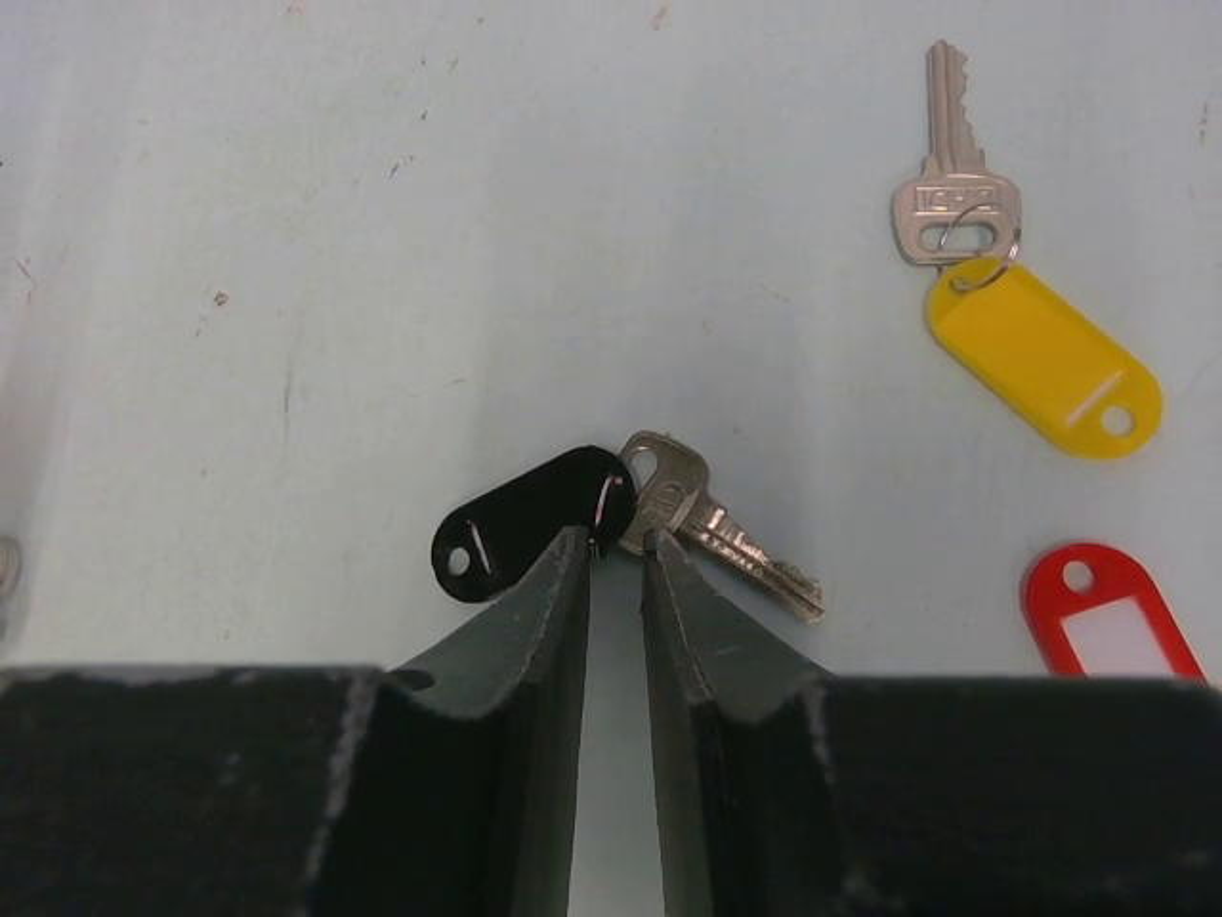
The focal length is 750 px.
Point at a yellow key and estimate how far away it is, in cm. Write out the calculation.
Pixel: (1028, 344)
Edge pixels: (942, 276), (1145, 442)
Apparent size = sqrt((1145 - 942)^2 + (442 - 276)^2) = 262 px
Real size ≈ 4.9 cm
Distance = focal length * real size / apparent size = 750 * 4.9 / 262 = 14.0 cm
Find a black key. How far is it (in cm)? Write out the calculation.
Pixel: (485, 545)
Edge pixels: (435, 576), (631, 478)
Apparent size = sqrt((631 - 435)^2 + (576 - 478)^2) = 219 px
Real size ≈ 4.9 cm
Distance = focal length * real size / apparent size = 750 * 4.9 / 219 = 16.8 cm
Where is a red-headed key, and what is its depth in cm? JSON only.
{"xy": [1100, 619], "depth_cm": 13.3}
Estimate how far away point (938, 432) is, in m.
0.149
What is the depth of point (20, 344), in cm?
20.8
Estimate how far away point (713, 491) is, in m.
0.157
